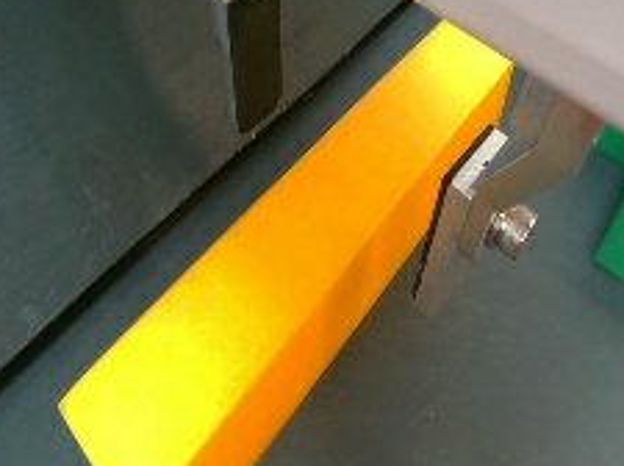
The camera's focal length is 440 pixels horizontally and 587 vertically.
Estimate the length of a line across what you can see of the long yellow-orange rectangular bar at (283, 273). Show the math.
Actual span ≈ 5.3 cm
Opposite edges: (228, 232), (355, 326)
Apparent span = √((355 - 228)² + (326 - 232)²) = 158 px
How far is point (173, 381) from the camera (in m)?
0.118
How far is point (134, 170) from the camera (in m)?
0.178
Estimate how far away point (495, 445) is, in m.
0.145
